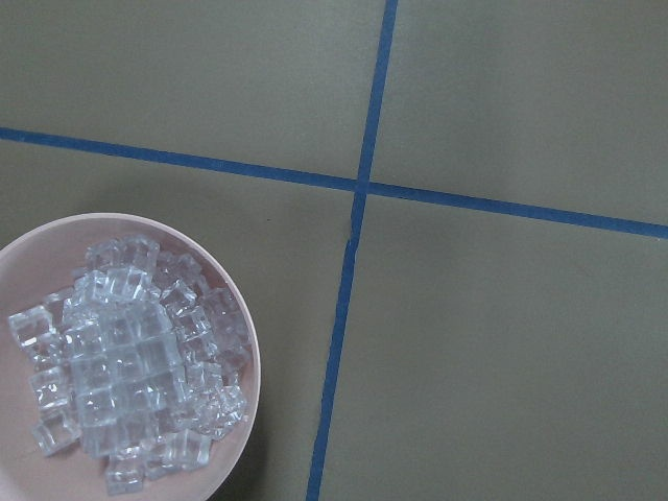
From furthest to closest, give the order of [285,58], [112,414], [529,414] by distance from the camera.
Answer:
[285,58] → [529,414] → [112,414]

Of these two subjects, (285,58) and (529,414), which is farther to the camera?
(285,58)

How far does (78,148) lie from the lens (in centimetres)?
40.9

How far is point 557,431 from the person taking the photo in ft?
1.252

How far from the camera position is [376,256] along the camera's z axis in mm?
395

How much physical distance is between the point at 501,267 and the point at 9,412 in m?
0.381

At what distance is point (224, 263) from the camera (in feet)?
1.307

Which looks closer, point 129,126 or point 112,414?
point 112,414

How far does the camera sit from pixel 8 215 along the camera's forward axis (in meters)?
0.406

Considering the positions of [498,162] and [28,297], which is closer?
[28,297]

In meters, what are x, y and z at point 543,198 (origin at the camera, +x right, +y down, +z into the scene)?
(0.170, -0.041, 0.394)

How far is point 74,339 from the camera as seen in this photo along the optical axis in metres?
0.334

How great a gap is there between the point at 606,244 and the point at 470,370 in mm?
150

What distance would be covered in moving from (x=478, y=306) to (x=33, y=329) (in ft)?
1.099

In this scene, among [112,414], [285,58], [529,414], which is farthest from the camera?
[285,58]

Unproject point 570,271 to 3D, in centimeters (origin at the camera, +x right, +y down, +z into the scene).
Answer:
(19.0, 1.9, 39.0)

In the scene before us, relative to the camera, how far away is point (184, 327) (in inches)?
13.50

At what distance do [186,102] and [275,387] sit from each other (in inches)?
9.81

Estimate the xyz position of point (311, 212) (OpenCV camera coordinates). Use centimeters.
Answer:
(-2.0, -3.0, 39.9)

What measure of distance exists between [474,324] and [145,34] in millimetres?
369

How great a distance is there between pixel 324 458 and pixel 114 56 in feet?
1.245

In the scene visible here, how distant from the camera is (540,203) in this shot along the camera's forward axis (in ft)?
1.293

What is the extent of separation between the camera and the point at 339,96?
1.329ft
